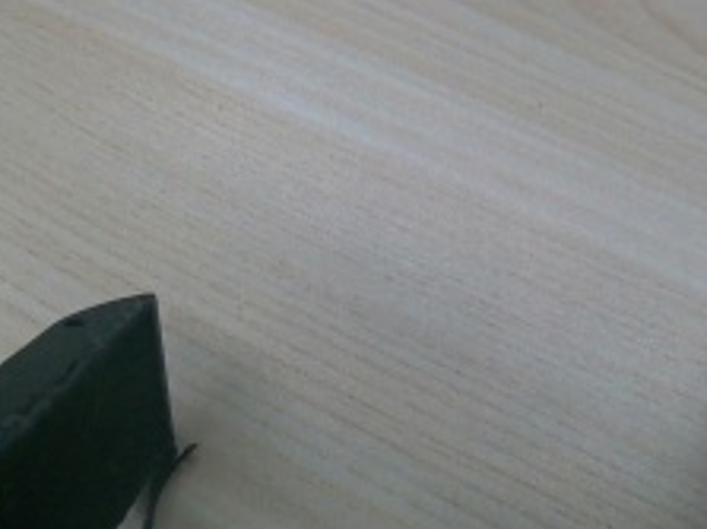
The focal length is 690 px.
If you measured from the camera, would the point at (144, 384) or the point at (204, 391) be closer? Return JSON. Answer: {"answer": "point at (144, 384)"}
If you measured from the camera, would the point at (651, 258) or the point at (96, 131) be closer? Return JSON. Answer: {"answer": "point at (651, 258)"}
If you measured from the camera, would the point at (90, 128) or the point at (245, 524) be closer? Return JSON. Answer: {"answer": "point at (245, 524)"}
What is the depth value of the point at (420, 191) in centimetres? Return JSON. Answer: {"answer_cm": 11.8}
